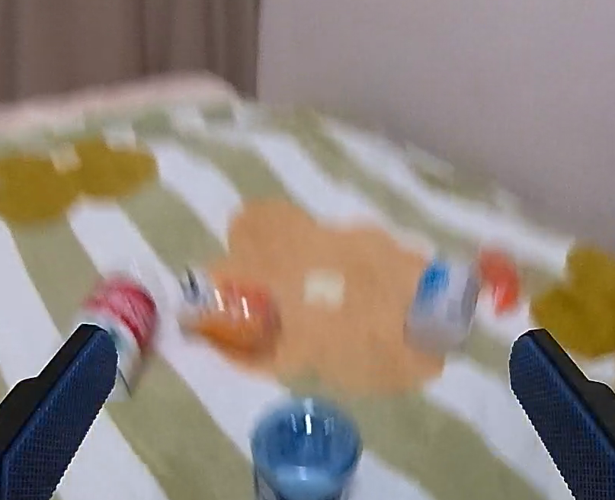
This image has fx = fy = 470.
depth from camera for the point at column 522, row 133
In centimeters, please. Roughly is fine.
Approximately 73cm
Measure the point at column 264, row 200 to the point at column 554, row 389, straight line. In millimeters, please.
Approximately 572mm
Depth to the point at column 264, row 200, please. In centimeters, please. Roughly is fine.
Approximately 64cm
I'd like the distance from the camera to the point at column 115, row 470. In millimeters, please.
Approximately 321mm
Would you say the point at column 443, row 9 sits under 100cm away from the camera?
Yep
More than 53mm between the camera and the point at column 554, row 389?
Yep
